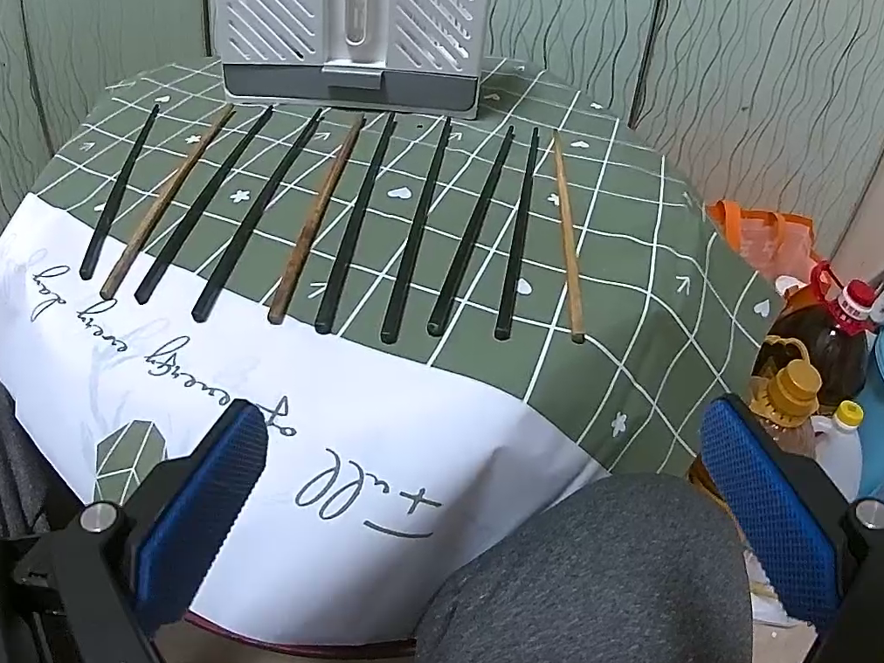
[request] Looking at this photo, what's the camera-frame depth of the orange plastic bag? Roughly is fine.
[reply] 74 centimetres
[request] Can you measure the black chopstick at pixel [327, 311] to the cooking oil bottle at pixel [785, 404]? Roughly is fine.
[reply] 41 centimetres
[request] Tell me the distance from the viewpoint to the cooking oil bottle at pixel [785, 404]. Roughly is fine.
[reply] 43 centimetres
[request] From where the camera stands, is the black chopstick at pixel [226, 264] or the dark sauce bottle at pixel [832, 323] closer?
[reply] the black chopstick
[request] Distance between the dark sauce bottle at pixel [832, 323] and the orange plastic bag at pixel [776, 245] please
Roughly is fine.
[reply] 22 centimetres
